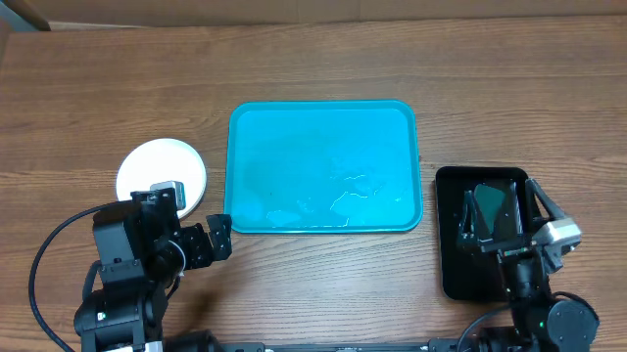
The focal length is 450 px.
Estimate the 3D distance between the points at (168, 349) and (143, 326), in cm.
25.3
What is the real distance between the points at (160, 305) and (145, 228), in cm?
9.6
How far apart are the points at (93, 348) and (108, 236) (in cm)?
11.9
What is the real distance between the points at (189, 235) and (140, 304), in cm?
16.6
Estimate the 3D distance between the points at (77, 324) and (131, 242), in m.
0.099
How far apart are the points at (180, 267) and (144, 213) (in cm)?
10.3
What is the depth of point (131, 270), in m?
0.517
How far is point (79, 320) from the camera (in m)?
0.478
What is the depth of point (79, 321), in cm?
47.8
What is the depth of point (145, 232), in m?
0.541
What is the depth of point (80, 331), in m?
0.463
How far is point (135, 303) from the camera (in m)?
0.471
